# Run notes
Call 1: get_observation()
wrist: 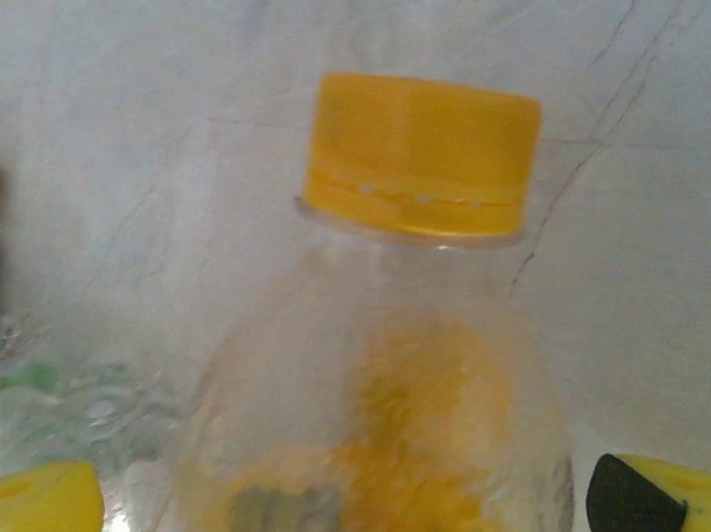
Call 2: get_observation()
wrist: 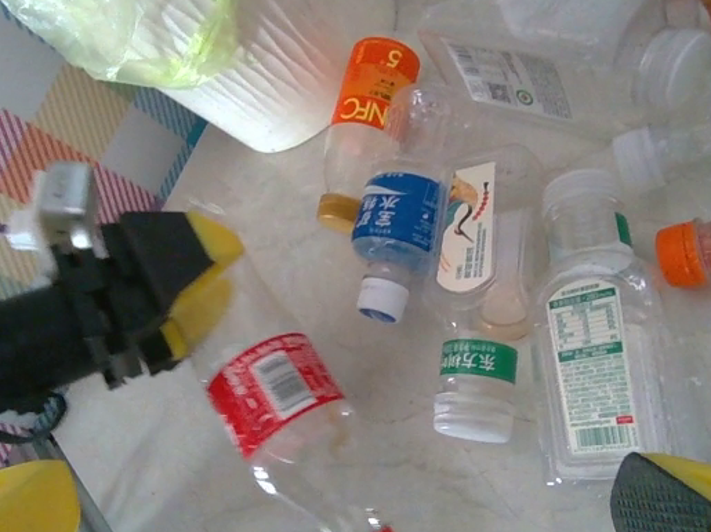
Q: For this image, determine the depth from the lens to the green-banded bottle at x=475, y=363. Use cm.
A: That's 27.9 centimeters.
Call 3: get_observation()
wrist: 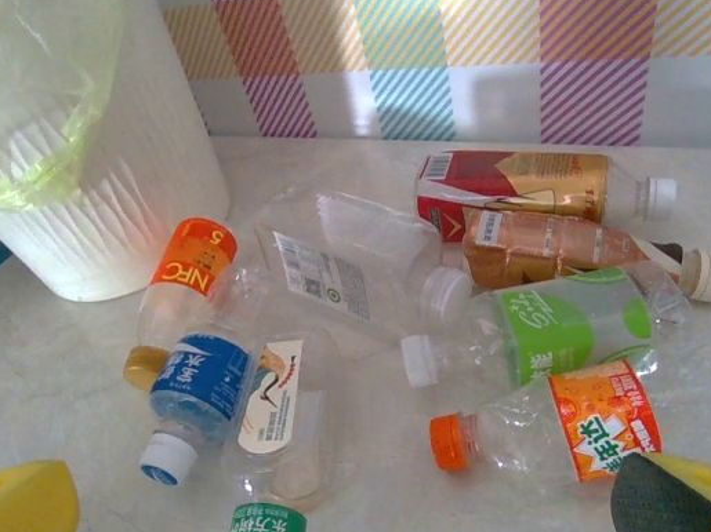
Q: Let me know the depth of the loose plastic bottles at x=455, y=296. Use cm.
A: It's about 34.8 centimeters away.
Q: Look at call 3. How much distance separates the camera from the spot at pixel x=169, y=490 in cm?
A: It's about 35.0 centimeters away.
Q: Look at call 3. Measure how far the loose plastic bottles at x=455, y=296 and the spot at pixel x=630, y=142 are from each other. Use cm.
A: That's roughly 28.6 centimeters.
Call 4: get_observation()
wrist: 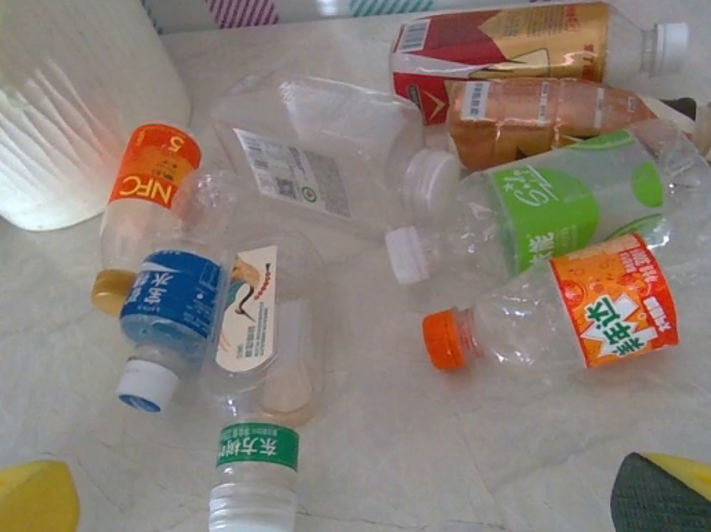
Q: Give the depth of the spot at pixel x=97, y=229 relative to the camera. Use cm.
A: Around 46.8 centimeters.
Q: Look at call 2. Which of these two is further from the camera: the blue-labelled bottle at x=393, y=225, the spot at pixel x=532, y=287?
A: It would be the blue-labelled bottle at x=393, y=225.
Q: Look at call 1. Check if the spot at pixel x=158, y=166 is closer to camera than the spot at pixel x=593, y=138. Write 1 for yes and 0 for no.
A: 0
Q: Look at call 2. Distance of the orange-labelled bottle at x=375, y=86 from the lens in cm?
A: Close to 41.7 centimeters.
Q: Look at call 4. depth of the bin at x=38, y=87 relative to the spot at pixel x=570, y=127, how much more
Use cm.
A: It's 7.0 centimeters deeper.
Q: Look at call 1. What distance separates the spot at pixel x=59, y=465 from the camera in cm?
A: It's roughly 8.4 centimeters from the lens.
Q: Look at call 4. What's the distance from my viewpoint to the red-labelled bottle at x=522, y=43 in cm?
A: 35.1 centimeters or so.
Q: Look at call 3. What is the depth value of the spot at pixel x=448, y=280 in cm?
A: The camera is 35.1 centimeters from the spot at pixel x=448, y=280.
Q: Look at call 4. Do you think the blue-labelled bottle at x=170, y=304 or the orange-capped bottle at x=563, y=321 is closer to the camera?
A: Closer: the orange-capped bottle
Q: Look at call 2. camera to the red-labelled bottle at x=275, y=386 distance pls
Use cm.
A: Roughly 27.0 centimeters.
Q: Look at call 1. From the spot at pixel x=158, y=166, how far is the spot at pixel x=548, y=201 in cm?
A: About 9.7 centimeters.
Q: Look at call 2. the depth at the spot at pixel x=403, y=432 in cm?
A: I'd estimate 34.1 centimeters.
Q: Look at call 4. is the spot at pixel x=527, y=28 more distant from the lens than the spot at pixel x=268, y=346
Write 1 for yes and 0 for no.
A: 1
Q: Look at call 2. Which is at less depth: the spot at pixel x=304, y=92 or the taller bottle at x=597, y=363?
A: The taller bottle at x=597, y=363, I think.
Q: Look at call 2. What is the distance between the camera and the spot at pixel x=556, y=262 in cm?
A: The camera is 27.4 centimeters from the spot at pixel x=556, y=262.
